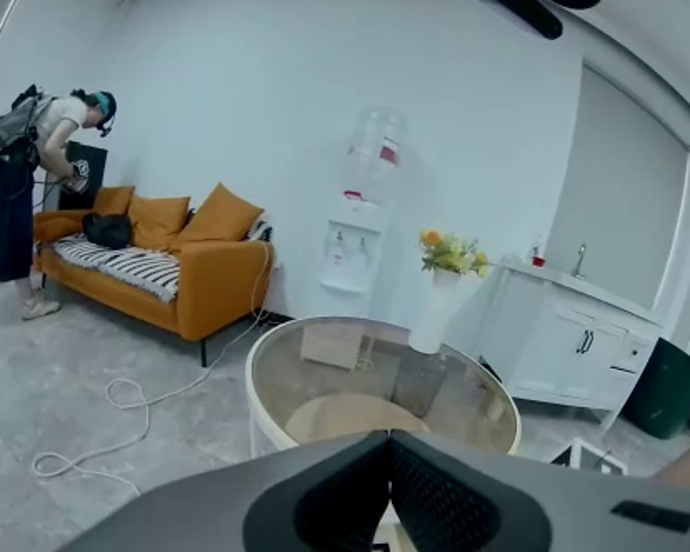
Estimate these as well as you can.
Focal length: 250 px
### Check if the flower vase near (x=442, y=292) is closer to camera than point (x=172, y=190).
Yes.

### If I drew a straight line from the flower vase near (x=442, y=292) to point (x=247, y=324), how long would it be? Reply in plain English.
roughly 1.29 metres

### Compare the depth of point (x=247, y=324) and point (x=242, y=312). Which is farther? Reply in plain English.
Point (x=247, y=324) is farther.

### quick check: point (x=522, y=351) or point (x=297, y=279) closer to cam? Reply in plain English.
Point (x=522, y=351), it seems.

